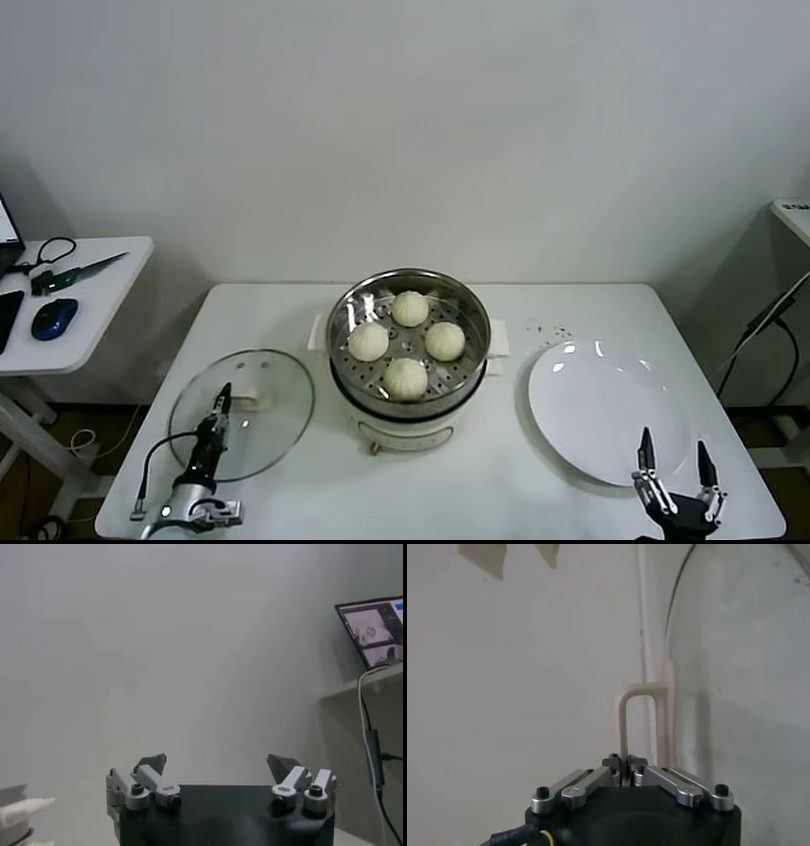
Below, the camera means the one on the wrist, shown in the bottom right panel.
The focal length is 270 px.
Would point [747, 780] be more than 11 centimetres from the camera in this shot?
Yes
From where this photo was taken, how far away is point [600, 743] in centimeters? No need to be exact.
58
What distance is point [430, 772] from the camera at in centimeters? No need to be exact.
59
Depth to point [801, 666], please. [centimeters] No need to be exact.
11
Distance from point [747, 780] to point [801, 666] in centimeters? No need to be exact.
8
